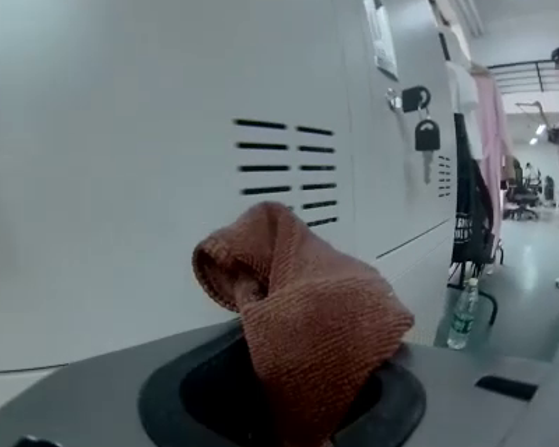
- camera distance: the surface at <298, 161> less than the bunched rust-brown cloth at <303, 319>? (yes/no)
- no
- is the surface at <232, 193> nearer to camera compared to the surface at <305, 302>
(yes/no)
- no
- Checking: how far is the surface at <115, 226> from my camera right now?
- 0.069 meters
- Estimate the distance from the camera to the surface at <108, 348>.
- 0.069 meters
